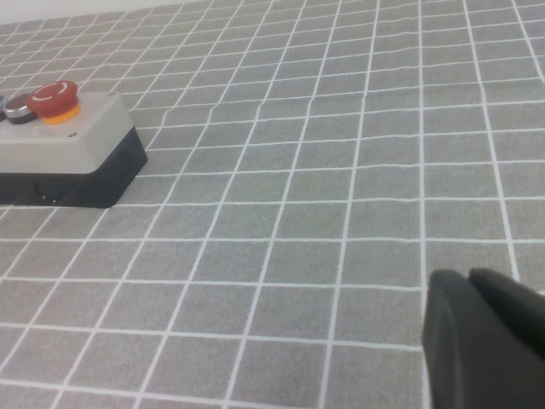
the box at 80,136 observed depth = 370 mm
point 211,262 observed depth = 328 mm
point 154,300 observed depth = 314 mm
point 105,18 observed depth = 781 mm
